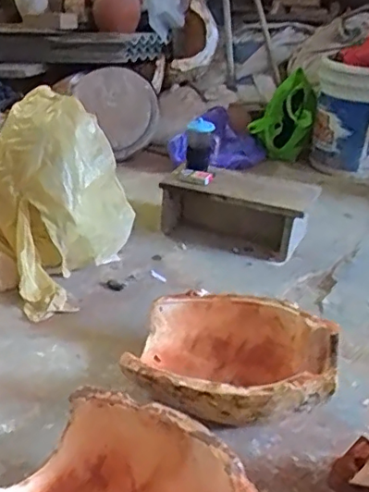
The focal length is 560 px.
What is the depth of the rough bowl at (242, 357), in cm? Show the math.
Opposite edges: (120, 357), (337, 375)
Actual size ≈ 38.3 cm
Size in the image = √((337 − 120)² + (375 − 357)²) = 218 px
Depth = focal length × actual size / size in the image = 560 × 38.3 / 218 = 98.4 cm
